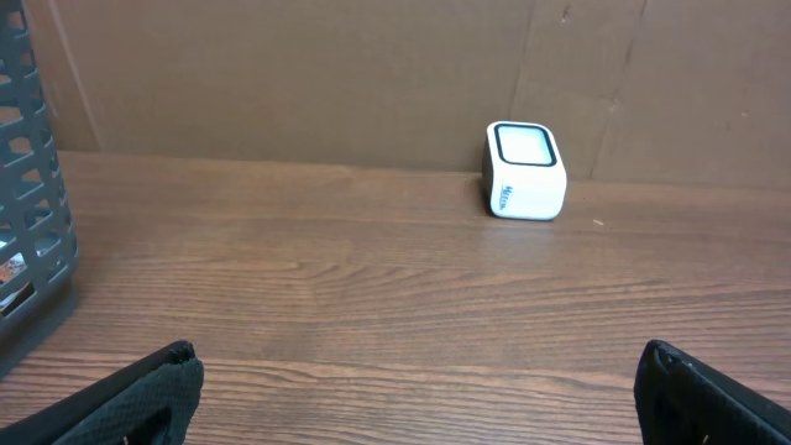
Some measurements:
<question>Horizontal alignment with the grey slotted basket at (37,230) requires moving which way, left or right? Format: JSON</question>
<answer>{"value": "left"}</answer>
